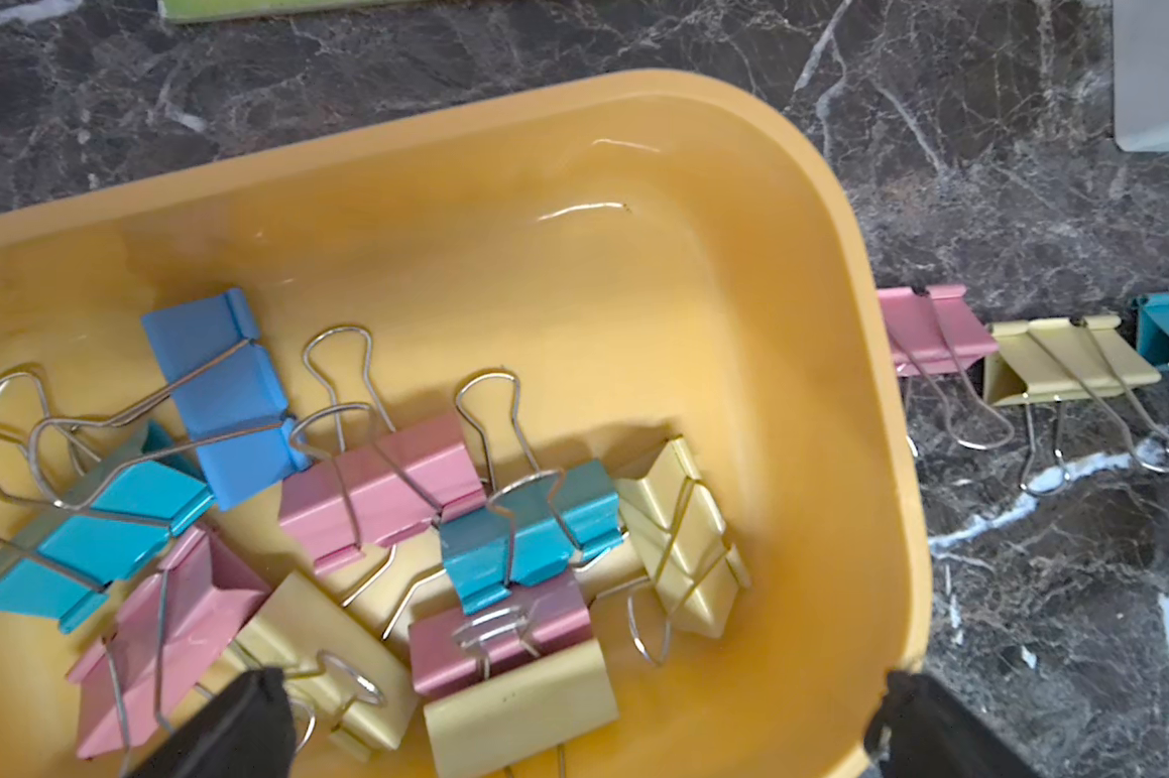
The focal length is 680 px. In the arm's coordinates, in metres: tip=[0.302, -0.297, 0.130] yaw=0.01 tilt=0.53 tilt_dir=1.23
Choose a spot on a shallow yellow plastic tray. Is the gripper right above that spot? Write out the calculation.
Shallow yellow plastic tray: pixel (608, 236)
Spot straight below the gripper: (515, 530)
Error right in the image ≈ 0.030 m
Error up in the image ≈ 0.079 m
Image right, in the arm's axes = (cos(yaw), sin(yaw)) = (cos(0.01), sin(0.01)) = (1.000, 0.010)
Image up, in the arm's axes = (-sin(yaw), cos(yaw)) = (-0.010, 1.000)
Move = error right · image right + error up · image up = 0.030 · (1.000, 0.010) + 0.079 · (-0.010, 1.000) = (0.029, 0.079) m
New position = tip + move = (0.302, -0.297) + (0.029, 0.079) = (0.331, -0.218) m
Distance to move = √(0.029² + 0.079²) = 0.084 m
Lined up (within 0.02 m)? 0.084 ≥ 0.02, so no
